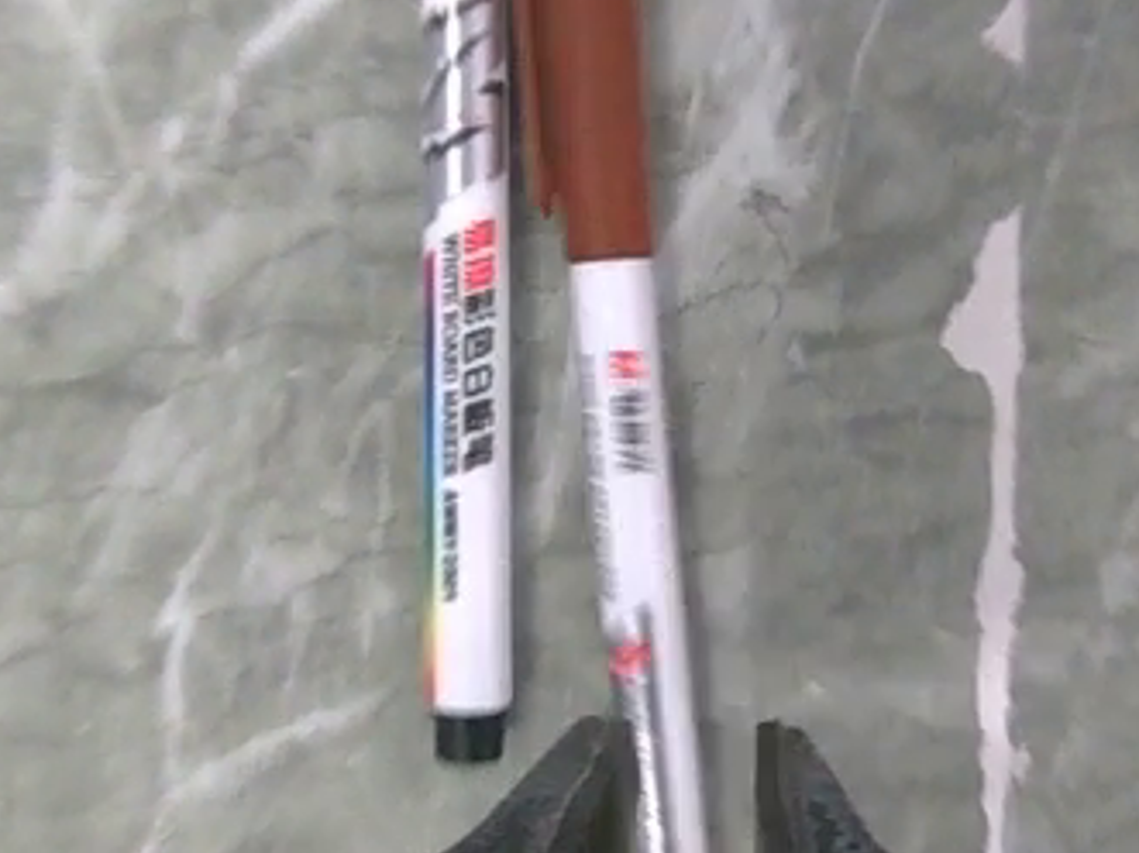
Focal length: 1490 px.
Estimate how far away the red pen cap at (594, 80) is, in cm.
17.8
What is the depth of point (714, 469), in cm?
19.5
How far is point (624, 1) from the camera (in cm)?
17.5
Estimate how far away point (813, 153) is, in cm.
19.0
